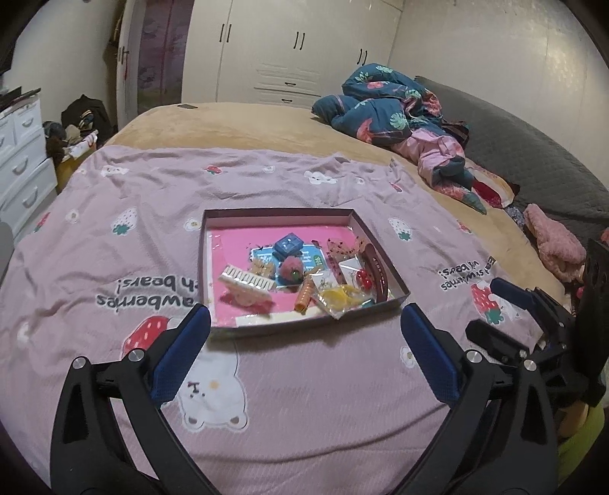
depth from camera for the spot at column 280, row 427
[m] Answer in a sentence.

In camera coordinates, the spot at column 280, row 427 has a depth of 0.193 m.

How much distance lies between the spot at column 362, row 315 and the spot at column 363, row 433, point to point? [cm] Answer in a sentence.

Going straight from the spot at column 362, row 315 to the spot at column 363, row 433 covers 17.0 cm.

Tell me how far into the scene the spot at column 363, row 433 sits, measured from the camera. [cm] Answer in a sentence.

The spot at column 363, row 433 sits 19.5 cm from the camera.

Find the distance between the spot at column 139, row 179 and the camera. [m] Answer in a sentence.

In camera coordinates, the spot at column 139, row 179 has a depth of 0.450 m.

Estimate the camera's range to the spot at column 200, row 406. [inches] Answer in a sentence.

Measured from the camera, the spot at column 200, row 406 is 7.4 in away.

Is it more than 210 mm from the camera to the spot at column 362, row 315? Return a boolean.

true

